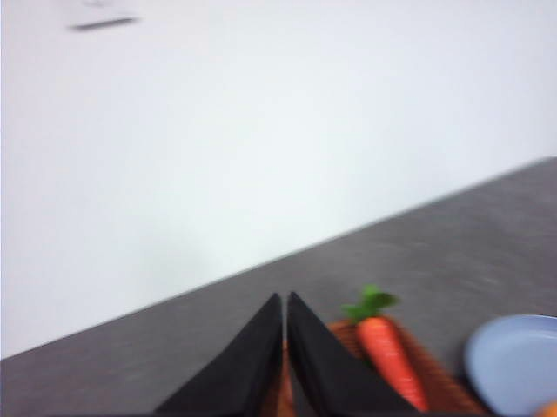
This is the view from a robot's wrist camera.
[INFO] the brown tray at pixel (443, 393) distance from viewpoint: 433 mm
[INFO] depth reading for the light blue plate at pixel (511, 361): 520 mm
